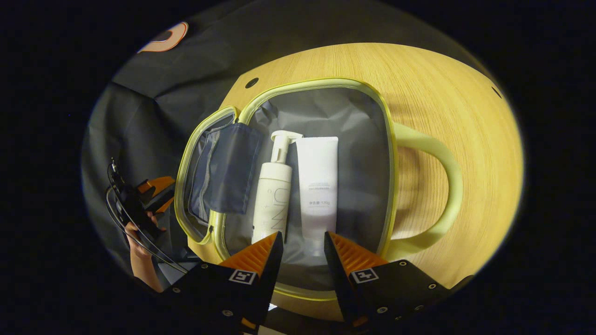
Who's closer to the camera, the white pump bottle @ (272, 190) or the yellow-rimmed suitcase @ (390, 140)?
The yellow-rimmed suitcase
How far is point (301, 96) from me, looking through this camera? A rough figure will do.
19 cm
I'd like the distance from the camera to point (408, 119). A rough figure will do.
17 cm
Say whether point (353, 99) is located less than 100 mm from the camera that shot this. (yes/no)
No
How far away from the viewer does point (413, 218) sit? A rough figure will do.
13 cm
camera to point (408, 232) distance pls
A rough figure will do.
13 cm
